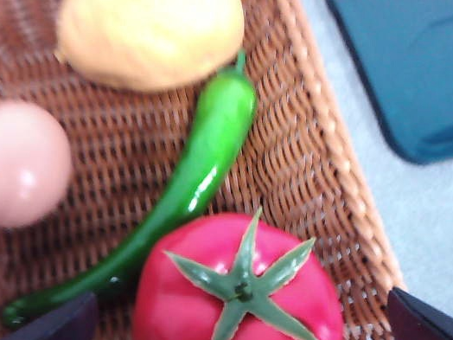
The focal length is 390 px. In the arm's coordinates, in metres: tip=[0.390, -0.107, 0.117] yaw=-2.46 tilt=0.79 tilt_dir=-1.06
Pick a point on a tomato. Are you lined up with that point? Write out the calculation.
Tomato: at (239, 314)
Going straight down, the gripper lands at: (242, 305)
Offset right in the picture ≈ -0.002 m
Offset up in the picture ≈ -0.004 m
Picture right, in the arm's axes = (cos(yaw), sin(yaw)) = (cos(-2.46), sin(-2.46)) = (-0.777, -0.630)
Picture up, in the arm's axes = (-sin(yaw), cos(yaw)) = (0.630, -0.777)
Move = offset right × picture right + offset up × picture up = -0.002 × (-0.777, -0.630) + (-0.004) × (0.630, -0.777) = (-0.001, 0.004) m
New position = tip + move = (0.390, -0.107) + (-0.001, 0.004) = (0.389, -0.103) m
Distance to move = √((-0.001)² + 0.004²) = 0.004 m
Lined up (within 0.02 m)? 0.004 < 0.02, so yes
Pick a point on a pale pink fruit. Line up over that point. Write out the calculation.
Pale pink fruit: at (14, 163)
Going straight down, the gripper lands at: (242, 305)
Offset right in the picture ≈ -0.092 m
Offset up in the picture ≈ 0.060 m
Picture right, in the arm's axes = (cos(yaw), sin(yaw)) = (cos(-2.46), sin(-2.46)) = (-0.777, -0.630)
Picture up, in the arm's axes = (-sin(yaw), cos(yaw)) = (0.630, -0.777)
Move = offset right × picture right + offset up × picture up = -0.092 × (-0.777, -0.630) + 0.060 × (0.630, -0.777) = (0.109, 0.011) m
New position = tip + move = (0.390, -0.107) + (0.109, 0.011) = (0.499, -0.096) m
Distance to move = √(0.109² + 0.011²) = 0.110 m
Already lined up (within 0.02 m)? 0.110 ≥ 0.02, so no
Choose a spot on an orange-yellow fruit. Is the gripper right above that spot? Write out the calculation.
Orange-yellow fruit: at (149, 37)
Going straight down, the gripper lands at: (242, 305)
Offset right in the picture ≈ -0.041 m
Offset up in the picture ≈ 0.121 m
Picture right, in the arm's axes = (cos(yaw), sin(yaw)) = (cos(-2.46), sin(-2.46)) = (-0.777, -0.630)
Picture up, in the arm's axes = (-sin(yaw), cos(yaw)) = (0.630, -0.777)
Move = offset right × picture right + offset up × picture up = -0.041 × (-0.777, -0.630) + 0.121 × (0.630, -0.777) = (0.108, -0.068) m
New position = tip + move = (0.390, -0.107) + (0.108, -0.068) = (0.498, -0.175) m
Distance to move = √(0.108² + (-0.068)²) = 0.128 m
Lined up (within 0.02 m)? 0.128 ≥ 0.02, so no
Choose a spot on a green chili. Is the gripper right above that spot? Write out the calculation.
Green chili: at (194, 170)
Going straight down, the gripper lands at: (242, 305)
Offset right in the picture ≈ -0.017 m
Offset up in the picture ≈ 0.068 m
Picture right, in the arm's axes = (cos(yaw), sin(yaw)) = (cos(-2.46), sin(-2.46)) = (-0.777, -0.630)
Picture up, in the arm's axes = (-sin(yaw), cos(yaw)) = (0.630, -0.777)
Move = offset right × picture right + offset up × picture up = -0.017 × (-0.777, -0.630) + 0.068 × (0.630, -0.777) = (0.056, -0.042) m
New position = tip + move = (0.390, -0.107) + (0.056, -0.042) = (0.446, -0.149) m
Distance to move = √(0.056² + (-0.042)²) = 0.070 m
Lined up (within 0.02 m)? 0.070 ≥ 0.02, so no
